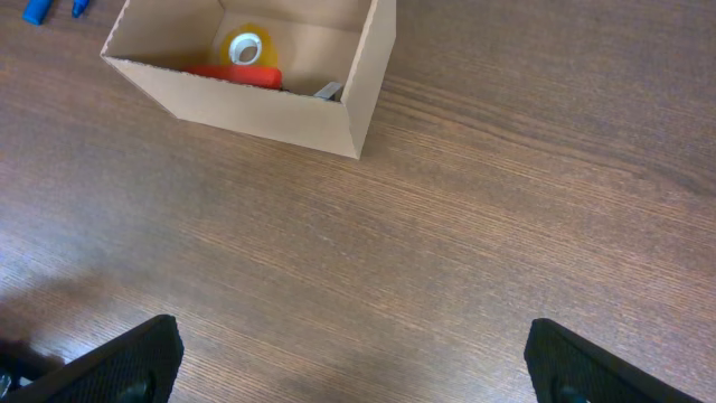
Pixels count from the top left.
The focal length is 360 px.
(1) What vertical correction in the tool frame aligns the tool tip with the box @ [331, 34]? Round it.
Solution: Up by 7cm.
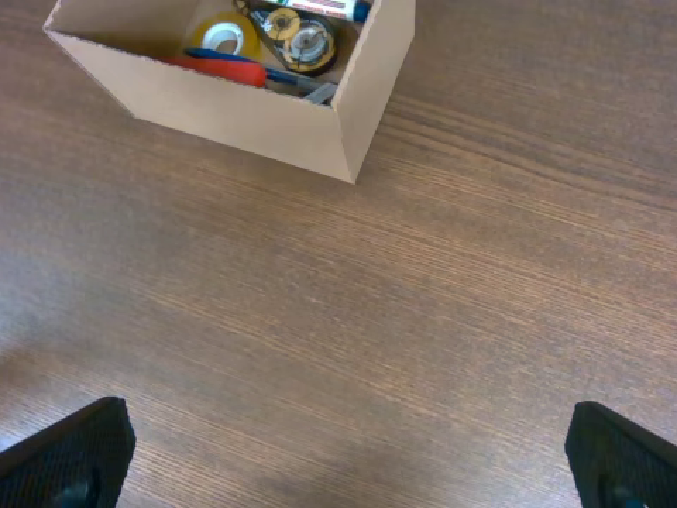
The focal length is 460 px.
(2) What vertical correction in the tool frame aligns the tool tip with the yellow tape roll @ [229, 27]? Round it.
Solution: Up by 8cm.
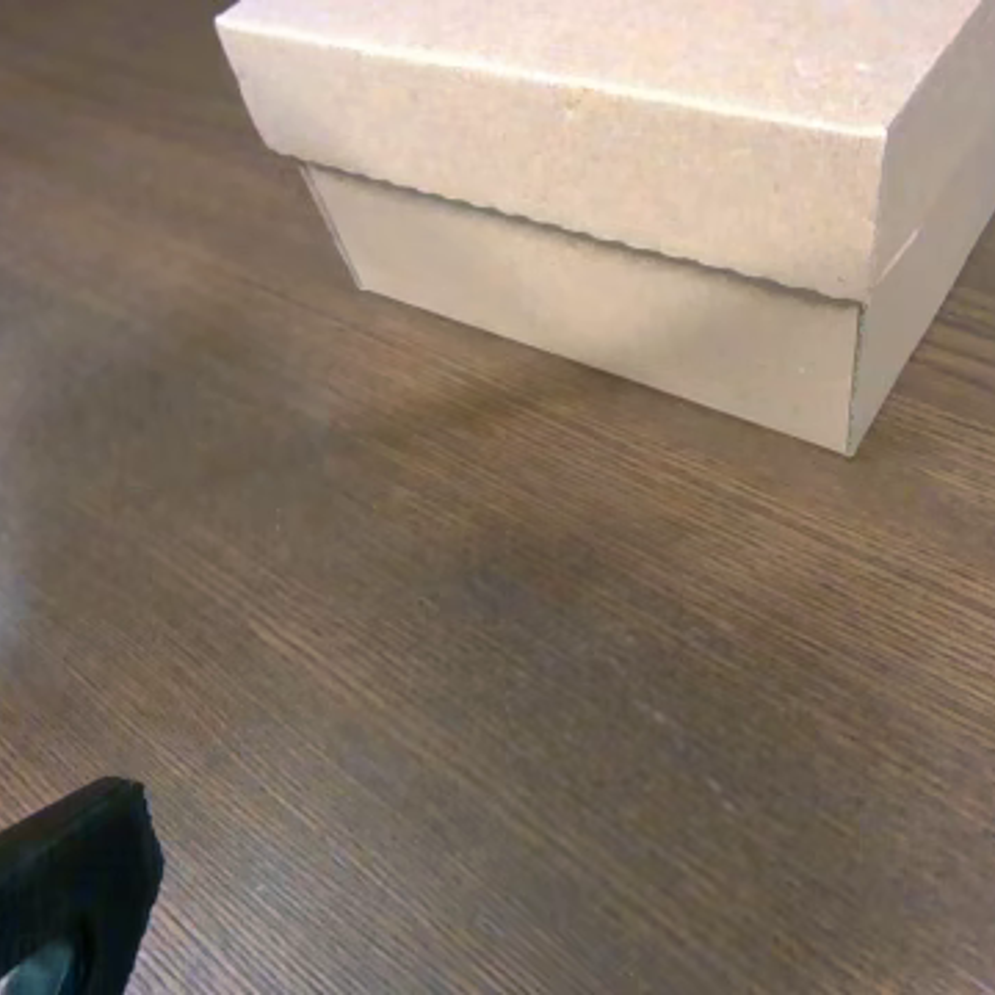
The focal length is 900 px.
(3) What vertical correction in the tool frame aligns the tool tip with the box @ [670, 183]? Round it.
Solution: Up by 5cm.
